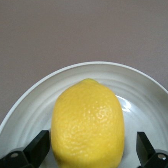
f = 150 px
- end effector tip to the lemon at (87, 123) distance (centimeters): 7.0
